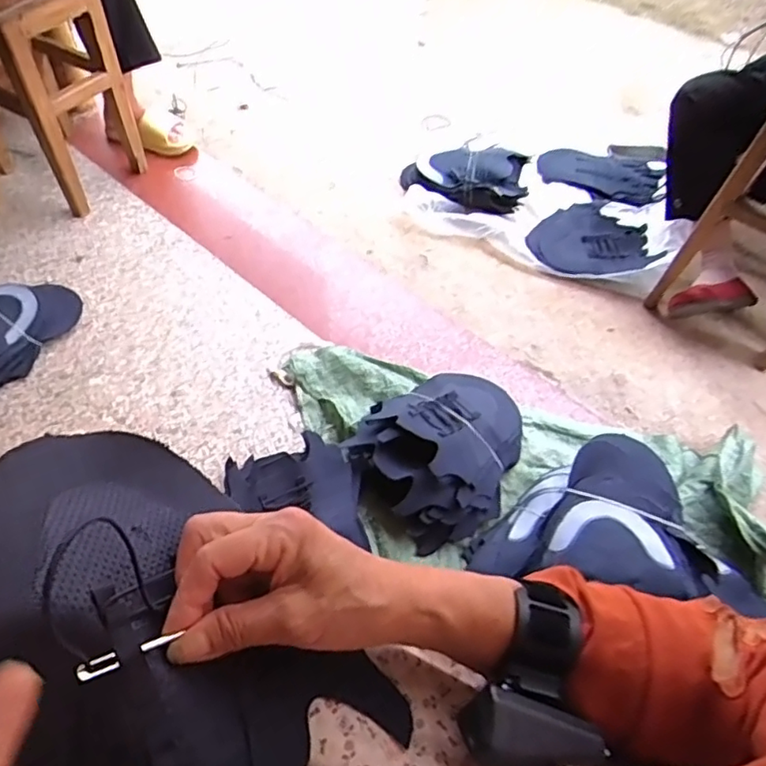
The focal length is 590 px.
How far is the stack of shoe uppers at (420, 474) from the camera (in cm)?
94.3
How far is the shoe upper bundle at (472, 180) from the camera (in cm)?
149.4
